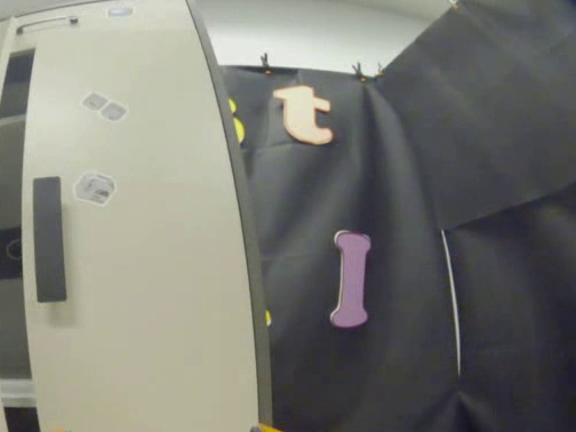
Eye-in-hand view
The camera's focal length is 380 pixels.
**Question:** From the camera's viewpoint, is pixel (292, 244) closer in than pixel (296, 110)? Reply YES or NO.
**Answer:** YES.

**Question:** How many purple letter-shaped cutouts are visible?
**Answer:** One

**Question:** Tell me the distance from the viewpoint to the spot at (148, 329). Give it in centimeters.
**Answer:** 34.9 cm.

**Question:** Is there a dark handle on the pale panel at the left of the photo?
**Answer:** Yes, a dark vertical handle is mounted on the pale panel.

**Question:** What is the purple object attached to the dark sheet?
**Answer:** It is a purple cutout shaped like a capital letter I.

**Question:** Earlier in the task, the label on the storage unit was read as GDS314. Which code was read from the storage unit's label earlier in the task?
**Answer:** GDS314

